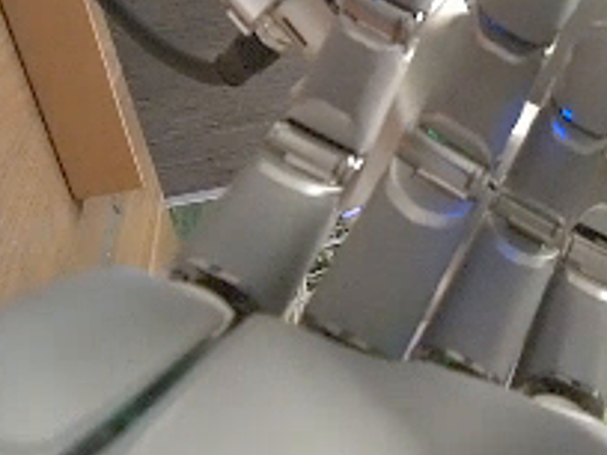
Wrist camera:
Prompt: Estimate the distance from the camera to pixel x=171, y=7. I need it in cm. A rough figure will do. Tell me briefly.
Response: Pixel x=171, y=7 sits about 194 centimeters away.

Prompt: Depth of pixel x=141, y=81 from the viewer (cm)? A rough figure will do. Tell me briefly.
Response: Close to 194 centimeters.

Prompt: Would you say pixel x=138, y=102 or pixel x=141, y=251 is farther from the camera? Tell me briefly.
Response: Pixel x=138, y=102 sits farther back.

Prompt: Length of the straight line joining pixel x=141, y=81 and pixel x=171, y=7 (cm)? A rough figure will do. Tell me briefly.
Response: Around 20 centimeters.

